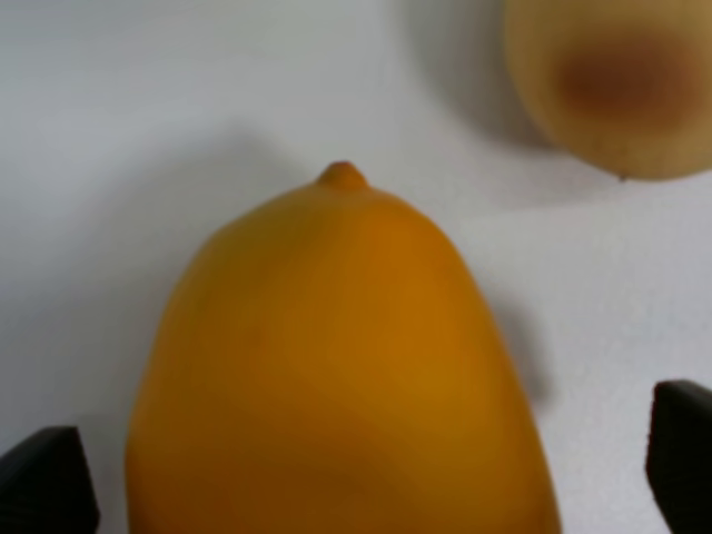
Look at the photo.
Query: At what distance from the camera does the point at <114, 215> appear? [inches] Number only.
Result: 5.8
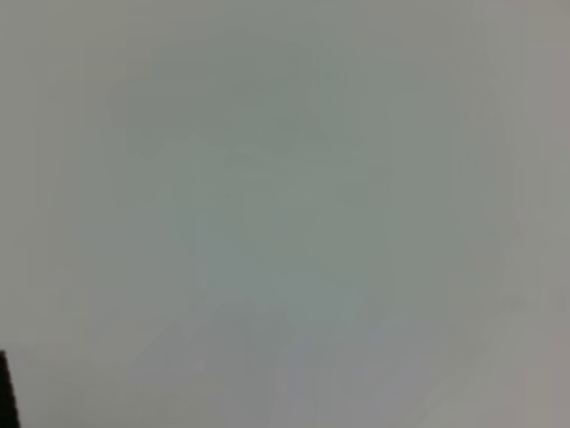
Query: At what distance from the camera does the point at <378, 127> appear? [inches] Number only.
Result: 17.7
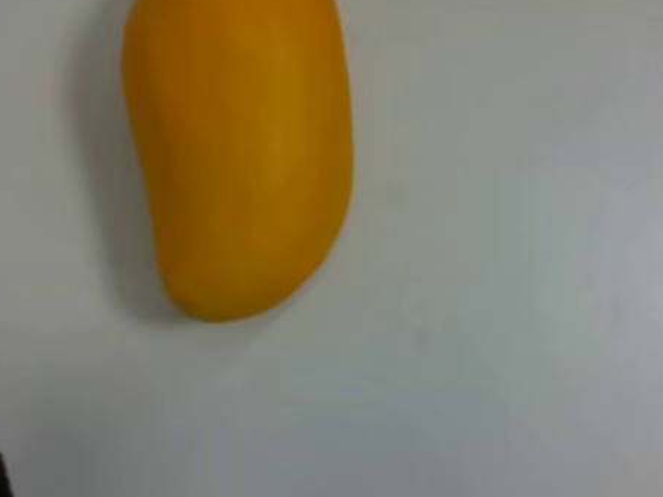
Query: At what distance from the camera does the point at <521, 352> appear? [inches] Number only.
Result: 11.4
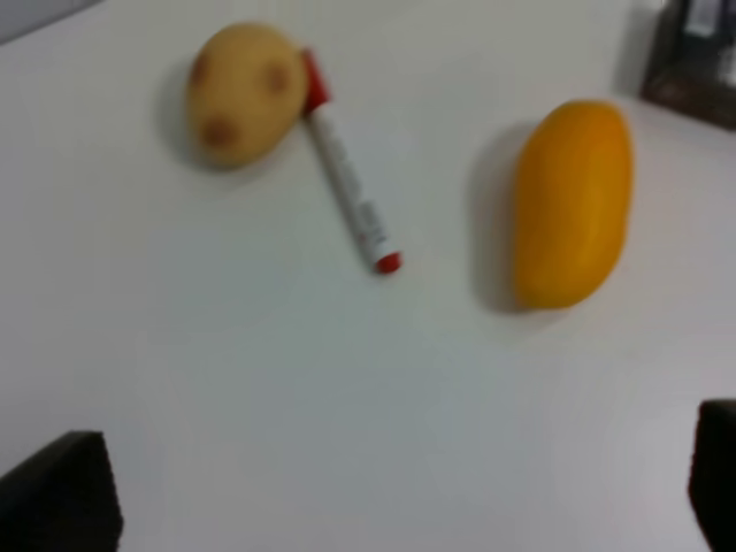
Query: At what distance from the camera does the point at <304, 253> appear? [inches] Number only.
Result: 13.9
